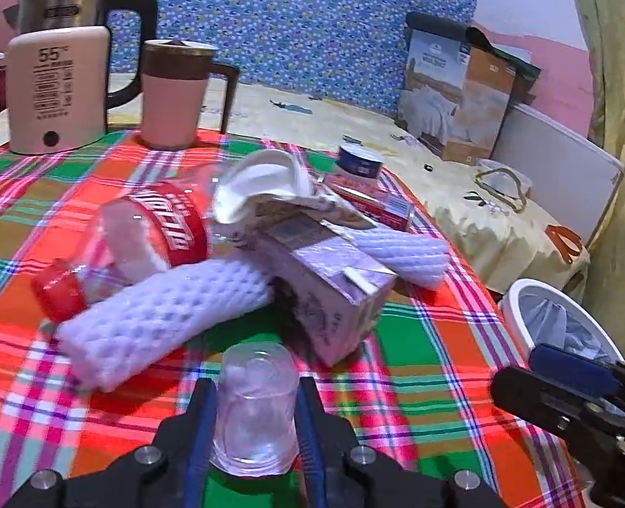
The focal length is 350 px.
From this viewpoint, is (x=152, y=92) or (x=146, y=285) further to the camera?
(x=152, y=92)

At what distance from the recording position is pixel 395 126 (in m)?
1.503

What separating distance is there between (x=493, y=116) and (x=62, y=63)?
147.1cm

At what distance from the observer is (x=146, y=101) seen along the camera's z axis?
358 millimetres

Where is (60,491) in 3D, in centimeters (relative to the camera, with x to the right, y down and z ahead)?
(-5.4, 5.2, 4.9)

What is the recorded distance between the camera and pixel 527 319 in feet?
1.277

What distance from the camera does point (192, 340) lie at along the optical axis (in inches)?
6.76

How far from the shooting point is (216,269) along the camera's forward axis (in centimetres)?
16.4

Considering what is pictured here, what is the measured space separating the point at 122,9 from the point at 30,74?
0.148m

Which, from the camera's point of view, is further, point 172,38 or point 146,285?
point 172,38

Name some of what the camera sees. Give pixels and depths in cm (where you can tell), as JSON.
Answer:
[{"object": "upturned clear plastic cup", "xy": [256, 406]}, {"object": "pink kettle", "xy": [59, 81], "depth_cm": 28.9}, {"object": "white foam net", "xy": [167, 318]}, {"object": "purple carton", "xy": [321, 281], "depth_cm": 16.4}, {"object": "small tub", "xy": [358, 161], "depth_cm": 33.9}, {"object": "pink mug", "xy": [176, 93], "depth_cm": 35.6}]

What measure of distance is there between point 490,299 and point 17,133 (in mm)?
555

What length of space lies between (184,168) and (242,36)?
3.959ft

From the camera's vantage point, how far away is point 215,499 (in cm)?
10.7

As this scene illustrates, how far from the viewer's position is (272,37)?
1.266 metres

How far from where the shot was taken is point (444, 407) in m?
0.184

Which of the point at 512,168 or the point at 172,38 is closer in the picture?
the point at 172,38

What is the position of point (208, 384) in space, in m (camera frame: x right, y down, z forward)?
(-0.033, 0.042, 0.105)
